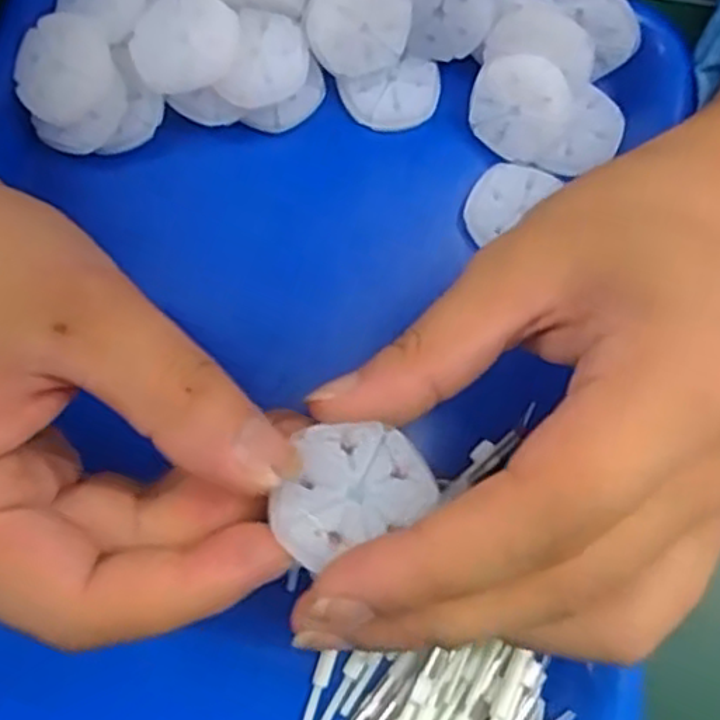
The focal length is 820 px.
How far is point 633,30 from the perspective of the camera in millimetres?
292

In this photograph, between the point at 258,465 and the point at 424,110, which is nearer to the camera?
the point at 258,465

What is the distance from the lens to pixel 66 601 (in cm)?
17.4

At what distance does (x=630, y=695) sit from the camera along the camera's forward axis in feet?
0.834

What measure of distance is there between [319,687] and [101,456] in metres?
0.100

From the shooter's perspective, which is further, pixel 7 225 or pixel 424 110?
pixel 424 110

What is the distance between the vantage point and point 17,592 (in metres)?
0.172

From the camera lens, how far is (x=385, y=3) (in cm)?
27.7

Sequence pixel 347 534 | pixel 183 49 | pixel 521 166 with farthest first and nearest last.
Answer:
pixel 521 166
pixel 183 49
pixel 347 534

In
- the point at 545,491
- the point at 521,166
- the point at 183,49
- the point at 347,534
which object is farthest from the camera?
the point at 521,166

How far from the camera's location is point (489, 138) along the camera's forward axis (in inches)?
11.84

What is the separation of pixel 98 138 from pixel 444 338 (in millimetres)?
157

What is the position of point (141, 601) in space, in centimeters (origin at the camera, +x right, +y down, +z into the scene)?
(-4.7, 5.0, 17.9)

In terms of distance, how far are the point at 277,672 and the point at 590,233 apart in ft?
0.546

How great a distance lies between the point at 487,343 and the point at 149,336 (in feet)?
0.265

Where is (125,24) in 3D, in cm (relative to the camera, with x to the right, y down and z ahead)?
(-8.3, -11.9, 27.6)

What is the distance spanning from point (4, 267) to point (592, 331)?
13.4 cm

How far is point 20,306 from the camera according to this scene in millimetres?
181

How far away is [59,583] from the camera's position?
0.175 metres

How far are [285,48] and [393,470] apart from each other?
163 millimetres

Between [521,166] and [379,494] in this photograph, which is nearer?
[379,494]

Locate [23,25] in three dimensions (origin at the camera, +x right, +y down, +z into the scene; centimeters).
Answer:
(-12.3, -12.1, 27.9)

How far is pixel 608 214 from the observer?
0.683 ft
